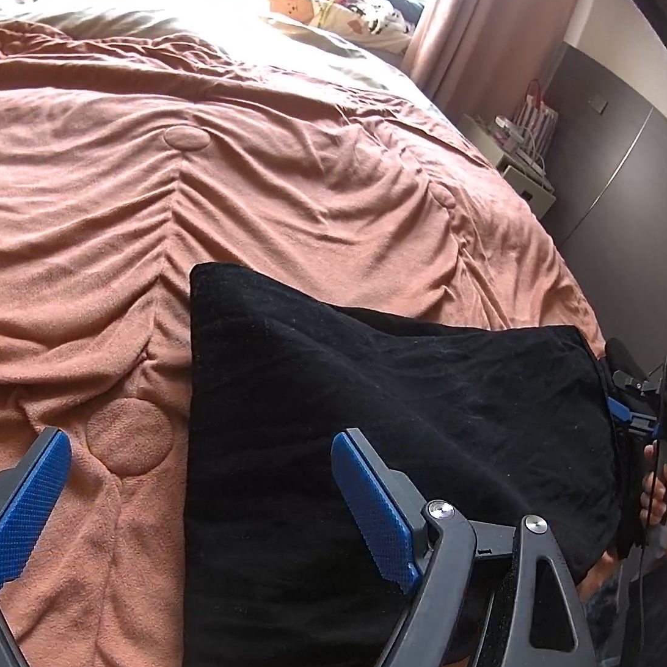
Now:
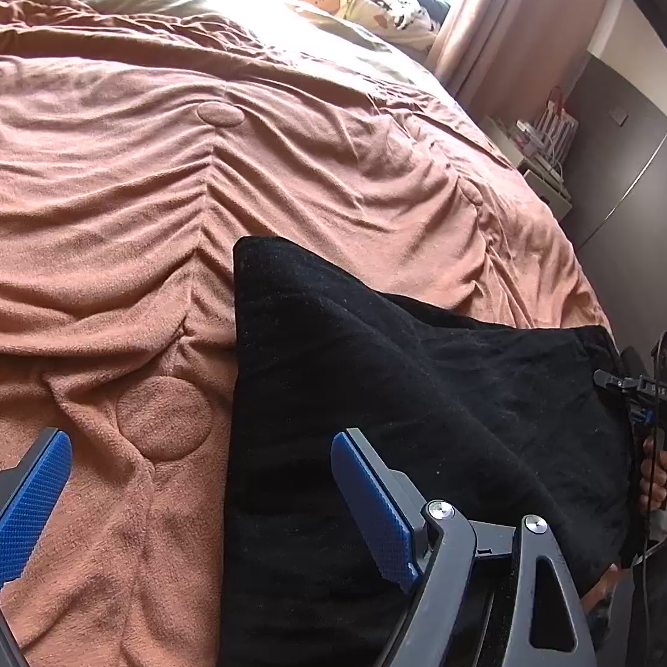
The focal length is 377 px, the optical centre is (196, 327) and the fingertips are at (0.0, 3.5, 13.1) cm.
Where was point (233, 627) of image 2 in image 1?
[193, 626]
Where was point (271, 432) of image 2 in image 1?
[225, 447]
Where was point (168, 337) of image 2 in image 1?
[131, 362]
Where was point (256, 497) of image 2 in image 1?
[210, 506]
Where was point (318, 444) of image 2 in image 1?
[264, 455]
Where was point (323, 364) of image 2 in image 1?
[272, 381]
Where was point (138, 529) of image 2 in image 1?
[107, 537]
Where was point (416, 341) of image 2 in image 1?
[374, 353]
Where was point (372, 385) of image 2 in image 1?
[316, 400]
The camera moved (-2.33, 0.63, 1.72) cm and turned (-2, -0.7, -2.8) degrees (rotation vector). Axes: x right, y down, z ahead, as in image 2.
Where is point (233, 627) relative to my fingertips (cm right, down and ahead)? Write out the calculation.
Same point in image 1: (193, 626)
Lens distortion: too large to triangulate
Depth ≈ 13.7 cm
Right of the camera ≈ 1.8 cm
Down from the camera ≈ 14.3 cm
From the fingertips = (right, down, depth) − fingertips = (1.8, 14.3, 13.7) − (0.0, 3.5, 13.1) = (1.8, 10.8, 0.6) cm
Would closing now pinch that exact spot? no
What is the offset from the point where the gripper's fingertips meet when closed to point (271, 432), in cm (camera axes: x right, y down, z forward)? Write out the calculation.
Same point in image 1: (225, 447)
Lens distortion: small
Corrected for the turn = (225, 447) rotated by (2, 0.7, 2.8) degrees = (224, 434)
Disparity in x = 224 − 271 = -47 px
Pixels from centre = 224 − 196 = 28 px
Depth = (focal length × move right − pixels from centre × move ahead) / disparity = (377 × (-2.33) − 28 × 1.72) / (-47) = (-878.41 − 48.16) / (-47) = -926.57 / (-47) = 19.7 cm
Right of the camera ≈ 4.1 cm
Down from the camera ≈ 5.7 cm
From the fingertips = (right, down, depth) − fingertips = (4.1, 5.7, 19.7) − (0.0, 3.5, 13.1) = (4.1, 2.2, 6.6) cm
Would closing now pinch that exact spot? no
